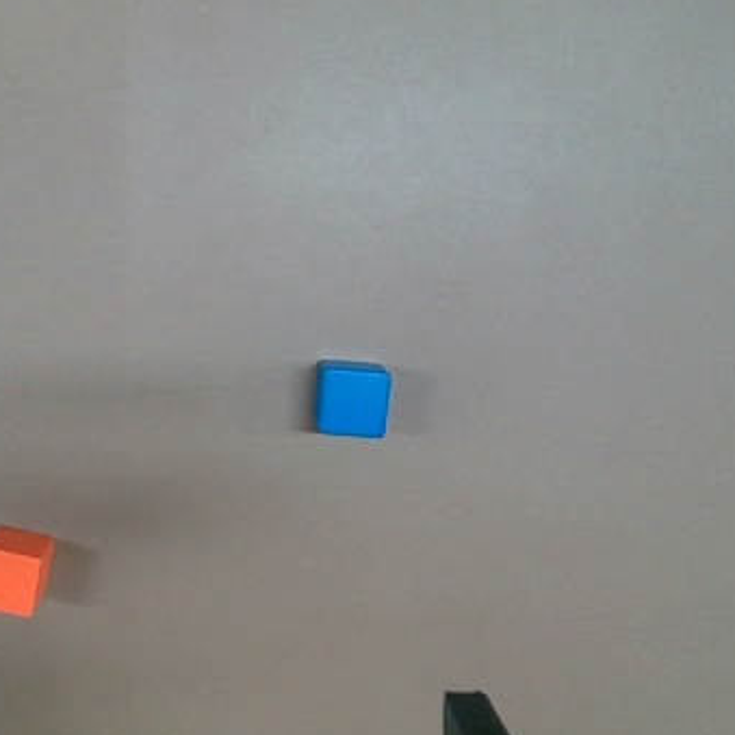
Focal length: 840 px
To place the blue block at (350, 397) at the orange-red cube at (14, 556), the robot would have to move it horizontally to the left in the image.
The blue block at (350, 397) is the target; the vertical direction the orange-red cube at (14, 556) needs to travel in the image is up.
